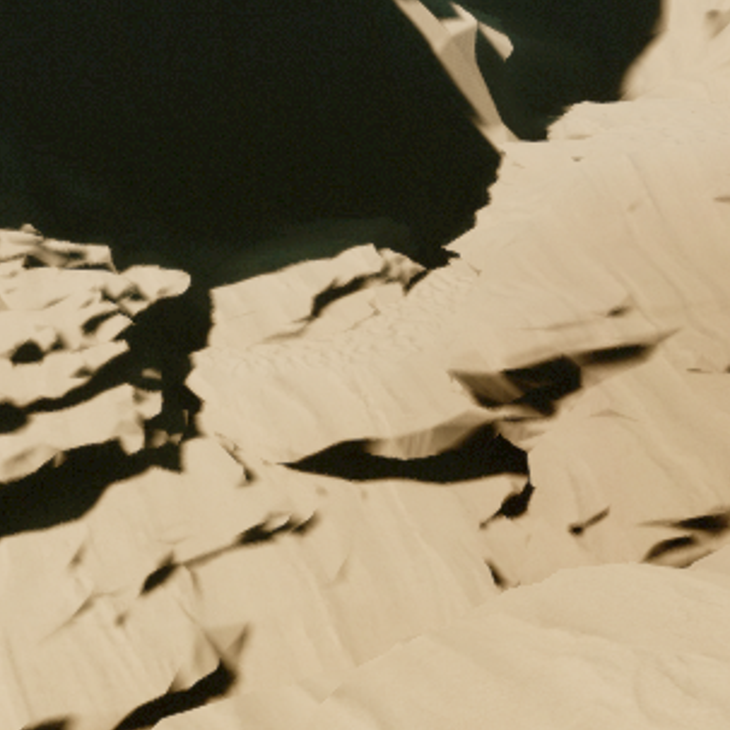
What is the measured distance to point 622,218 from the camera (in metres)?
16.0

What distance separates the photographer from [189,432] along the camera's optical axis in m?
13.7

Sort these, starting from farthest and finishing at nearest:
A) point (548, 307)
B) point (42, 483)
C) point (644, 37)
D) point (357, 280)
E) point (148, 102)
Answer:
point (644, 37) > point (148, 102) > point (357, 280) > point (548, 307) > point (42, 483)

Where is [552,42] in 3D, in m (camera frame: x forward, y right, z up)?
(25.09, 5.32, 9.27)

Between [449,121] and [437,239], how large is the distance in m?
3.35

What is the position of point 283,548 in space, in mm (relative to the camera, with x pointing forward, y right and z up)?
(12346, -1378, -3057)

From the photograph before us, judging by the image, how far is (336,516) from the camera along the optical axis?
13.0 m

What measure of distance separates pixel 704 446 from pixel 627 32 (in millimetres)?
16617

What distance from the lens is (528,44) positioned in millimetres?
24496

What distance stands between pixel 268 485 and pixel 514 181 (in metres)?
10.5

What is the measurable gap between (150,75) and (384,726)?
54.0ft

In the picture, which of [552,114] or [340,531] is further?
[552,114]

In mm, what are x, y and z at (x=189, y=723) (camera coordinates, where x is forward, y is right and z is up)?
(8183, -2011, -4116)

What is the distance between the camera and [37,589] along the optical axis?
35.3 ft

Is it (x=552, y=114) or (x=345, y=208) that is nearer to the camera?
(x=345, y=208)

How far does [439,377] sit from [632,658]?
8.29 meters

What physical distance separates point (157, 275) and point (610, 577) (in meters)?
11.7

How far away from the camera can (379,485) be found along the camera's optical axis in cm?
1378

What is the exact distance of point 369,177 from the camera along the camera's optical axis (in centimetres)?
2014

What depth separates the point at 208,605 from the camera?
1146 cm

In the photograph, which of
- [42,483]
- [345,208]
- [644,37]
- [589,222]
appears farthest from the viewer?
[644,37]

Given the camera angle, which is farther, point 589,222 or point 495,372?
point 589,222

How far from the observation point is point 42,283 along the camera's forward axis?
1453 centimetres
